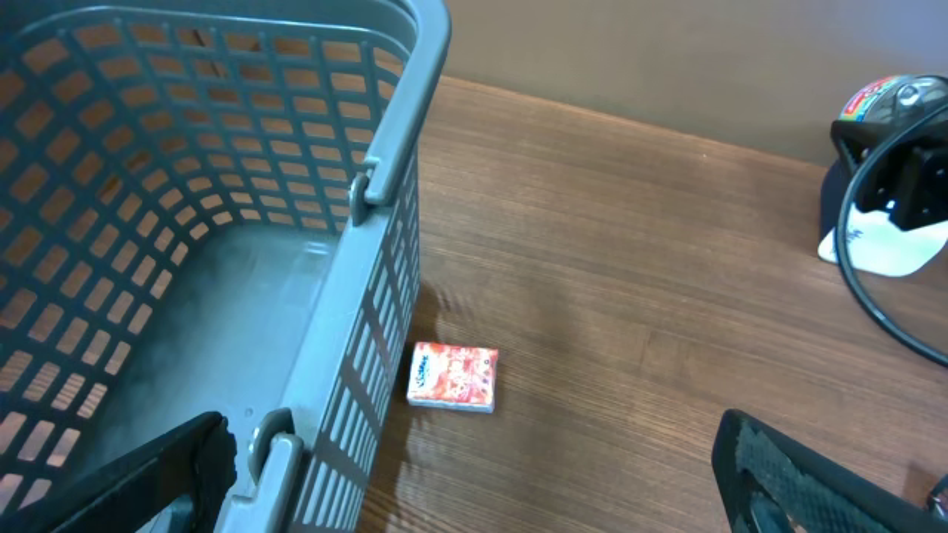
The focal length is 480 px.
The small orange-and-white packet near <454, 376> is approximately 7.2 centimeters in width.
